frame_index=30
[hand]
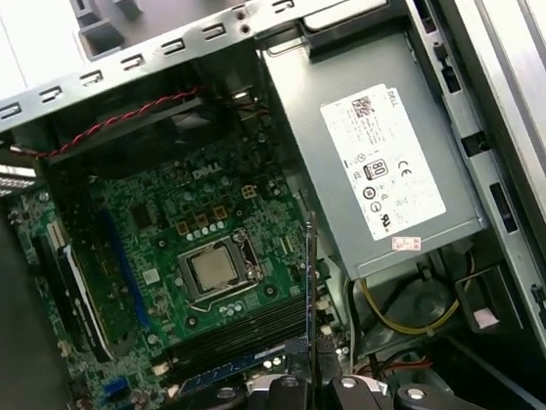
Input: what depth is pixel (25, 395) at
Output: 11.9 inches.
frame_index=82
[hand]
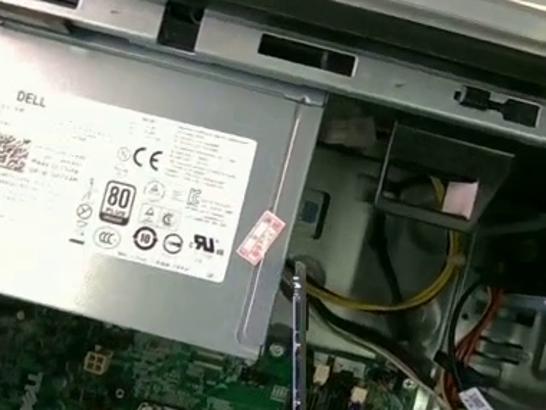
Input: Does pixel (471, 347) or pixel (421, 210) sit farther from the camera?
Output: Pixel (471, 347).
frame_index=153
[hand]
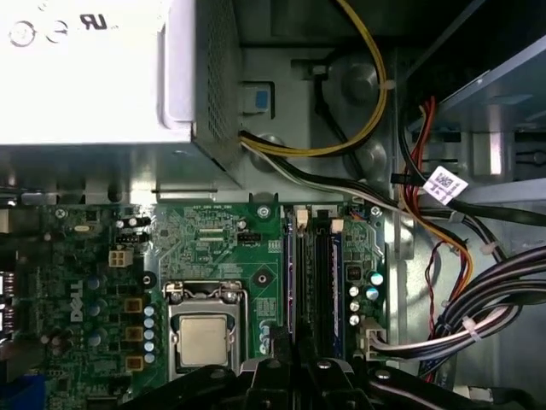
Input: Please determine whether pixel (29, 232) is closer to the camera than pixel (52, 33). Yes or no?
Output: No.
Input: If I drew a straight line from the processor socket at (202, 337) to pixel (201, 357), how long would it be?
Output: 0.5 inches.
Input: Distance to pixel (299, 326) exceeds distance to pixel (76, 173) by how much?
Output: 0.8 inches.
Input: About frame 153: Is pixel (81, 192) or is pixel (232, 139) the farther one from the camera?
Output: Pixel (81, 192).
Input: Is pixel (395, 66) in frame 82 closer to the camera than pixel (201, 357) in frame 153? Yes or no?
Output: Yes.
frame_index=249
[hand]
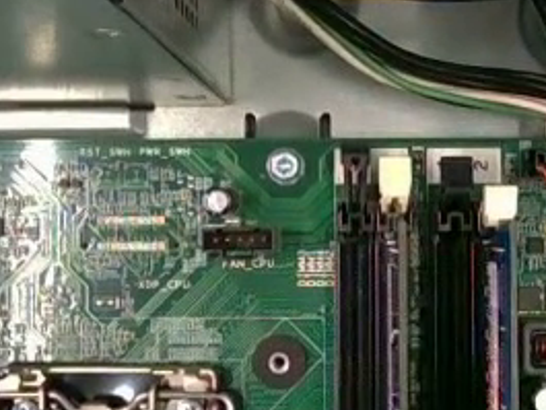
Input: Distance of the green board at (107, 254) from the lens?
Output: 7.3 inches.
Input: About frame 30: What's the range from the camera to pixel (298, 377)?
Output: 4.8 inches.
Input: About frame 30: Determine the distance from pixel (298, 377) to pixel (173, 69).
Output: 6.2 inches.
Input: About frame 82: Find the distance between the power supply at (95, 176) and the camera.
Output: 6.5 inches.
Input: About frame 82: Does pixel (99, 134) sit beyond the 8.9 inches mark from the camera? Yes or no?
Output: No.
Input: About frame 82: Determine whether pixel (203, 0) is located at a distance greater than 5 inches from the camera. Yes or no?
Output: Yes.
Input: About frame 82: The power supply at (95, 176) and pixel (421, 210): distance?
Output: 3.8 inches.
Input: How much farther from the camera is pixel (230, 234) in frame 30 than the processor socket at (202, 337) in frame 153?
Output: 5.3 inches.
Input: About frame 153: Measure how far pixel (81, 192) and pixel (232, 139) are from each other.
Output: 5.1 inches.
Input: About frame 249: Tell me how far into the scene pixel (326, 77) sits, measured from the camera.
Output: 7.5 inches.
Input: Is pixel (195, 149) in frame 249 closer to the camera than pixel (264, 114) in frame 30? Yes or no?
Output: Yes.
